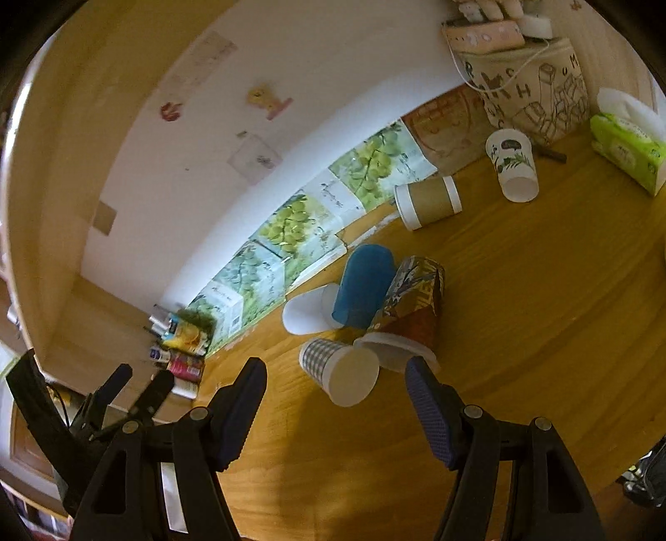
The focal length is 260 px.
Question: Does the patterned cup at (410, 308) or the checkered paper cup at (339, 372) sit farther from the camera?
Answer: checkered paper cup

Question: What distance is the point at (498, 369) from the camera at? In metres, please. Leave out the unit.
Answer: 0.208

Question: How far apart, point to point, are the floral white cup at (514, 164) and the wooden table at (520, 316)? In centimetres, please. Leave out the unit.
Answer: 18.0

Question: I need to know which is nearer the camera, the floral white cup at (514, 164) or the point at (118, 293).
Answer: floral white cup at (514, 164)

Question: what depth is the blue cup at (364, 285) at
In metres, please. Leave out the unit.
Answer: 0.301

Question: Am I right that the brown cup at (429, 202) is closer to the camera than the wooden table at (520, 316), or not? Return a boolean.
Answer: False

